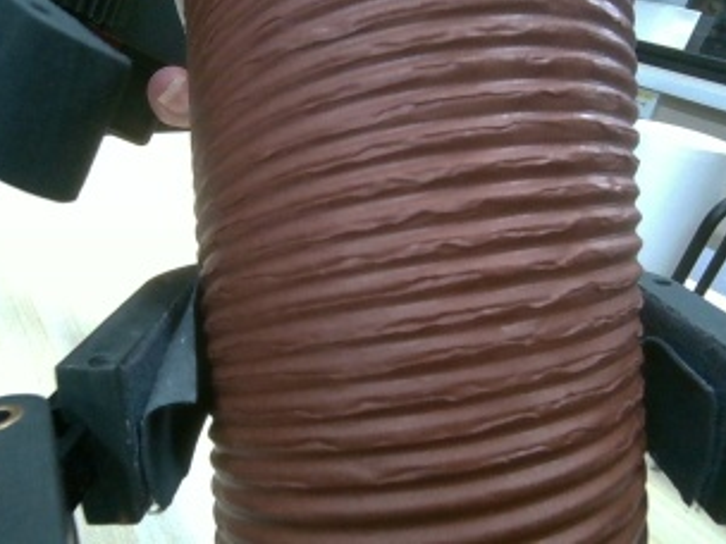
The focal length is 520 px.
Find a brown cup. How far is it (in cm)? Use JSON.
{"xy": [414, 270], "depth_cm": 5.4}
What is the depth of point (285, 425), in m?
0.060
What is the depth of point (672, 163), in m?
0.253
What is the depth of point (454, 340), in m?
0.054
